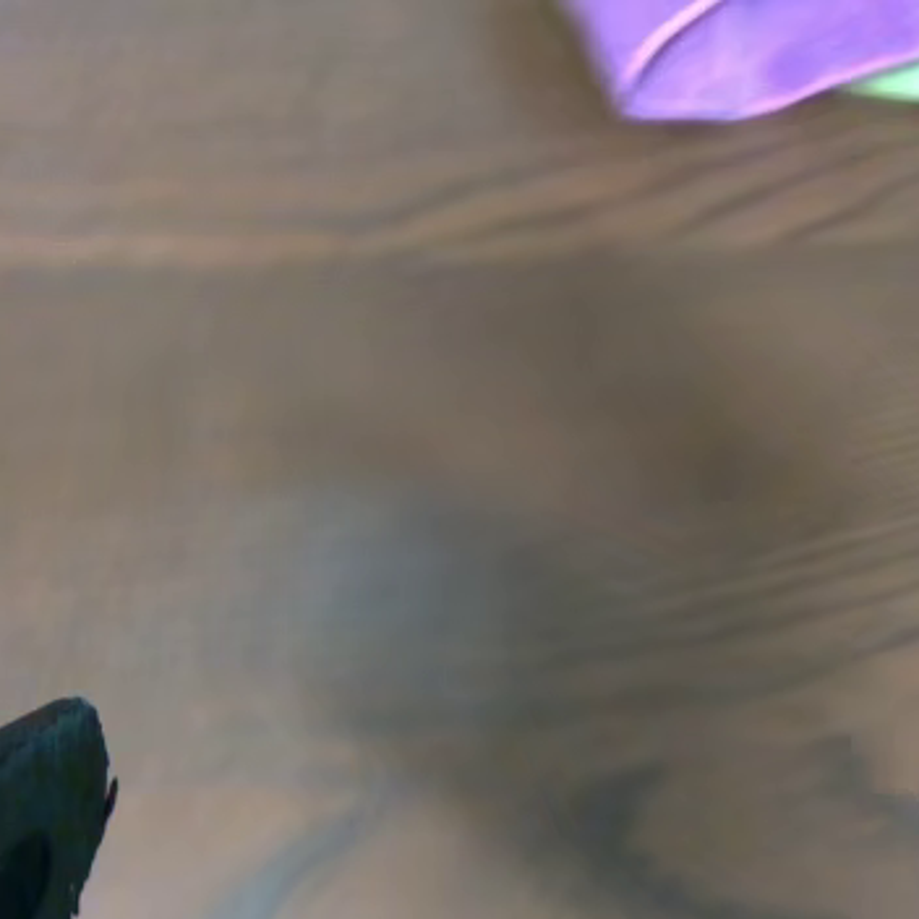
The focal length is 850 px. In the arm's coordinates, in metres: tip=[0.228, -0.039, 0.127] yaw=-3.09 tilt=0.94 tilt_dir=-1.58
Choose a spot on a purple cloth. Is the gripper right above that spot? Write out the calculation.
Purple cloth: at (706, 61)
Where the gripper would land: (461, 868)
Gap right in the image ≈ 0.084 m
Gap up in the image ≈ 0.286 m
Image right, in the arm's axes = (cos(yaw), sin(yaw)) = (cos(-3.09), sin(-3.09)) = (-0.999, -0.052)
Image up, in the arm's axes = (-sin(yaw), cos(yaw)) = (0.052, -0.999)
Move = gap right × image right + gap up × image up = 0.084 × (-0.999, -0.052) + 0.286 × (0.052, -0.999) = (-0.069, -0.290) m
Target = tip + move = (0.228, -0.039) + (-0.069, -0.290) = (0.159, -0.329) m
Length of the move = √((-0.069)² + (-0.290)²) = 0.298 m
Lined up (within 0.02 m)? 0.298 ≥ 0.02, so no
